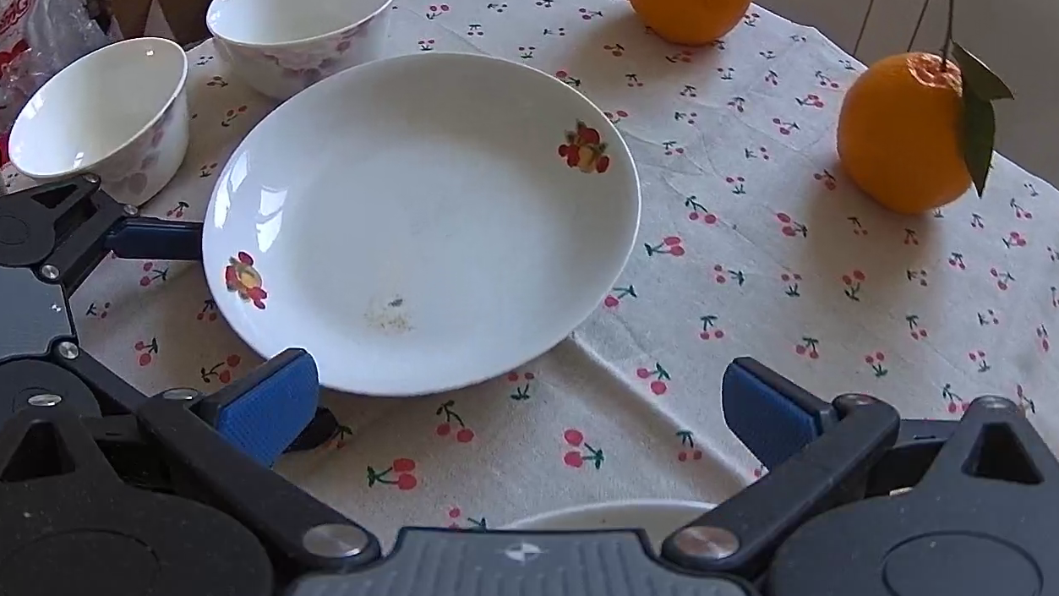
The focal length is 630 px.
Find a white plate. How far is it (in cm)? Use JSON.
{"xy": [422, 221], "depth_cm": 28.6}
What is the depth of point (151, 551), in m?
0.049
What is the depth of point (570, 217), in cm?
27.5
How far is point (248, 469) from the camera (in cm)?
7.0
